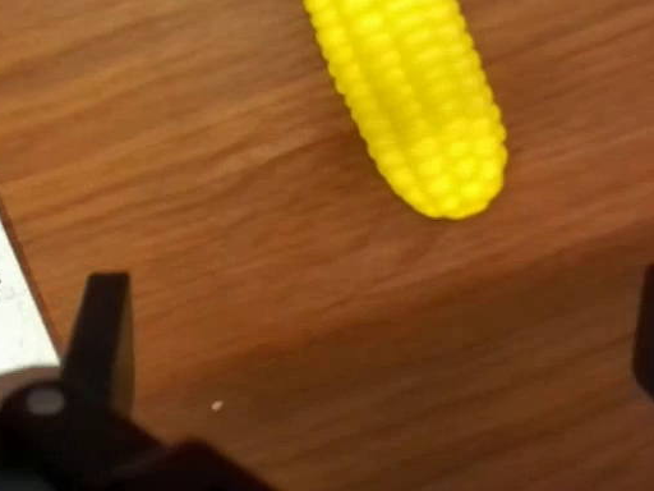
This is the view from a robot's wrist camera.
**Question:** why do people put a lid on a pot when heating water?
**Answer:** a lid keeps the heat in so the water boils faster.

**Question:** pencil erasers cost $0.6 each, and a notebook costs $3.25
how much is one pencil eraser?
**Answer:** $0.6

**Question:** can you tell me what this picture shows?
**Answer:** a bright yellow corn cob, likely a toy, lies on a brown wood-grain surface with dark gripper fingers at the edges of the view.

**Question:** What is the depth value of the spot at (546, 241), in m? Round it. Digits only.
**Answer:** 0.24

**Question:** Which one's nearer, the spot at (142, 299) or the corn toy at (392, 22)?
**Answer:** corn toy at (392, 22)

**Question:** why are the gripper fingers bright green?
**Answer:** they aren't green, they're dark

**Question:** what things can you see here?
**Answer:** yellow corn, wood-grain surface, dark gripper fingers, white area at left

